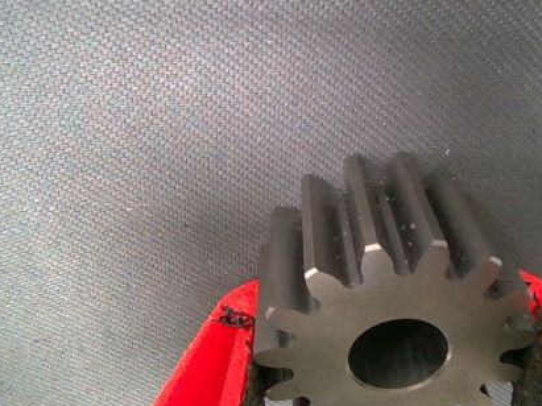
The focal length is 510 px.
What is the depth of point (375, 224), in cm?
7.2
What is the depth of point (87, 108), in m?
0.084
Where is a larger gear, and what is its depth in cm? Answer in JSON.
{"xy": [391, 313], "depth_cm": 7.1}
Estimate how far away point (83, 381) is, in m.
0.108
